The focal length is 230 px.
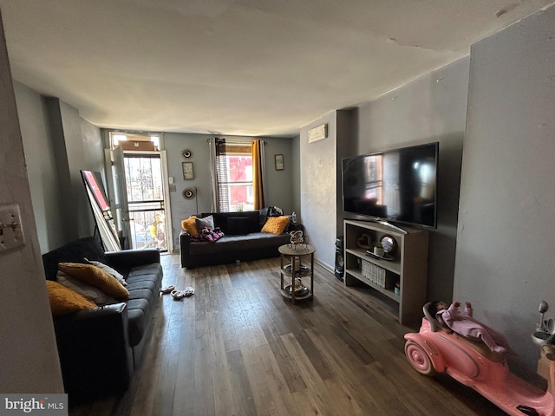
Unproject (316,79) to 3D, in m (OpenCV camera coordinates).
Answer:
(0.35, -1.16, 2.11)

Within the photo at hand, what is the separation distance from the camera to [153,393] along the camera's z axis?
1491mm

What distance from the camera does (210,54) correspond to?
5.44ft

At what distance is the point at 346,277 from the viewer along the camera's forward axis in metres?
2.96

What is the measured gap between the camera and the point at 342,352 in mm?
1815

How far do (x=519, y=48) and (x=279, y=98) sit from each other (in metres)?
1.87

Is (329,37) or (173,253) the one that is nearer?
(329,37)

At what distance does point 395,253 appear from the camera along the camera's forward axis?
2471 mm

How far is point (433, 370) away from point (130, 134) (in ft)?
16.6

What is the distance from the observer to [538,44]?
1299 millimetres

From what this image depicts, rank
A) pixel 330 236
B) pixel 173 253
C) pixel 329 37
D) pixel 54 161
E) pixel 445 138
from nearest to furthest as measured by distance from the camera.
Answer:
pixel 329 37 → pixel 445 138 → pixel 54 161 → pixel 330 236 → pixel 173 253

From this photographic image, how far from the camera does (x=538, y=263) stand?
134 centimetres

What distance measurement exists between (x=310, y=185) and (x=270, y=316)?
2.24 m

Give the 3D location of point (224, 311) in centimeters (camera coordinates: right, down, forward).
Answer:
(-55, 107, 241)

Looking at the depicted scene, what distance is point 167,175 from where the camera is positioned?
440cm

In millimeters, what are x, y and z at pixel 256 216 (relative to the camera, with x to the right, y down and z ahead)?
(-408, 158, 4496)

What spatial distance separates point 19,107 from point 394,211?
3.54 m

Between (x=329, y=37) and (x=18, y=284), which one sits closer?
(x=18, y=284)

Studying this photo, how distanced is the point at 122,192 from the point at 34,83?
167cm

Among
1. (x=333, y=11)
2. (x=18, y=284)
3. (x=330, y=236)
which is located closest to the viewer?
(x=18, y=284)

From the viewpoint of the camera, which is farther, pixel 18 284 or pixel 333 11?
pixel 333 11

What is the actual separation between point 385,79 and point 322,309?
2325mm

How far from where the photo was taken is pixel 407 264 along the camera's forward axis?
2109 mm
